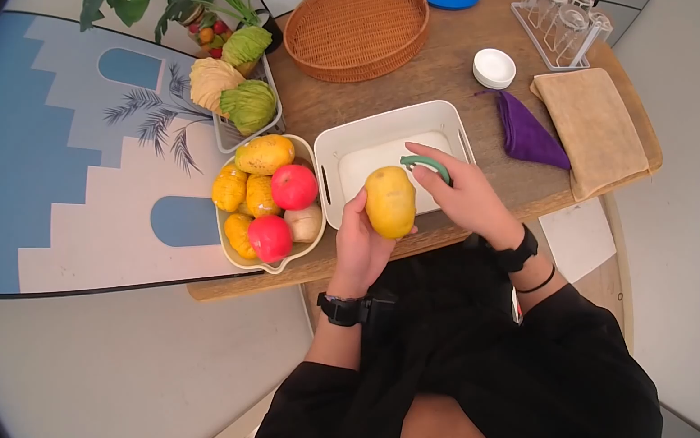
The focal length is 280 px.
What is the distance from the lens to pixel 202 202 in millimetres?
482

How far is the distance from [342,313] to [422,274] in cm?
30.4

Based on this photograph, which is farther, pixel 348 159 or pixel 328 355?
pixel 348 159

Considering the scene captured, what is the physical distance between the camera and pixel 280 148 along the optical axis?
1.447 ft

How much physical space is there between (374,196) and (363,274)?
101 millimetres

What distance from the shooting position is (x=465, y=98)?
494 mm

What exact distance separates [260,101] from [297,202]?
0.638 ft

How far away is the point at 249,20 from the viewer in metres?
0.520

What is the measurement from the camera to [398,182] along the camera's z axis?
0.322 m

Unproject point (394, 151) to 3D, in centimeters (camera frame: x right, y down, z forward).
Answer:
(8.3, -12.8, 51.7)

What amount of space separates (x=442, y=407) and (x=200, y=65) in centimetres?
68.7

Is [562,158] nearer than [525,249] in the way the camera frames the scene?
No

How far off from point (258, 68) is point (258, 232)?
47.4 centimetres

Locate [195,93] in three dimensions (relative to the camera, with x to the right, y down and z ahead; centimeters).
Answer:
(-31.5, -24.7, 45.4)

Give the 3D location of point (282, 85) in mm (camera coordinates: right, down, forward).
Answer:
(-169, -320, 604)

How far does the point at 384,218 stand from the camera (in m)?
0.322

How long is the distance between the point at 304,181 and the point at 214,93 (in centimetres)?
27.5

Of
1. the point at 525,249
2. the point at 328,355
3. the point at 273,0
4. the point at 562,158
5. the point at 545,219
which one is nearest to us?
the point at 525,249

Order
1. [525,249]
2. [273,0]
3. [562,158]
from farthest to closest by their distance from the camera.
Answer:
[273,0] > [562,158] > [525,249]

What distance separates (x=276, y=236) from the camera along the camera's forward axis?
428 millimetres

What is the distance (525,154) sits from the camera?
0.438m

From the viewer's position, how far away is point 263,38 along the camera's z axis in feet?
1.564
